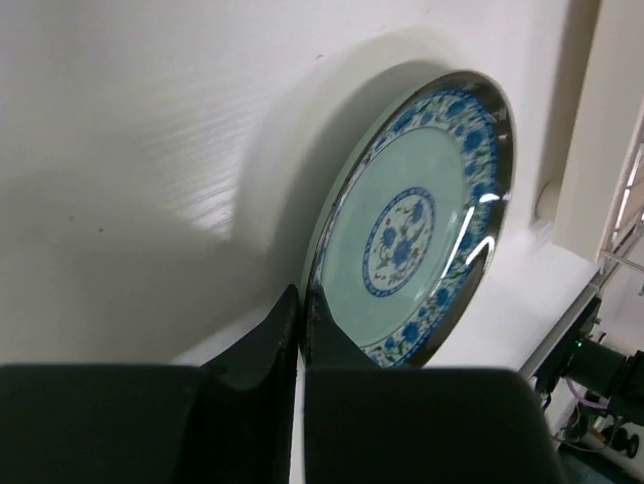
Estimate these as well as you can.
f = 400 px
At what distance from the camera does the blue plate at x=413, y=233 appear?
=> approx. 8 in
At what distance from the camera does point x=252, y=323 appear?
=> approx. 6 in
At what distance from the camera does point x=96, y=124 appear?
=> approx. 4 in
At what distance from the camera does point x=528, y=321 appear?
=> approx. 16 in
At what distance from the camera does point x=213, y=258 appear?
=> approx. 5 in
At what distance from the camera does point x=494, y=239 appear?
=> approx. 9 in
